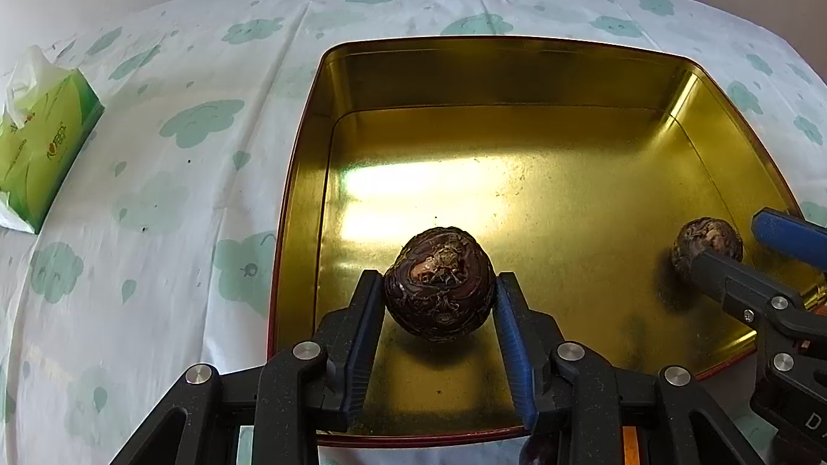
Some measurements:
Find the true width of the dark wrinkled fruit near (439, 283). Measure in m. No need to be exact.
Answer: Approximately 0.04 meters
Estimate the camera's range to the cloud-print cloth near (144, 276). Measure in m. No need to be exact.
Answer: Approximately 0.14 meters
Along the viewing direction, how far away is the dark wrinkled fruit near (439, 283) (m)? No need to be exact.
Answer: Approximately 0.11 meters
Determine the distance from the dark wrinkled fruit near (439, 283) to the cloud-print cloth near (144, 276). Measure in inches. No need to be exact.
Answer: Approximately 6 inches
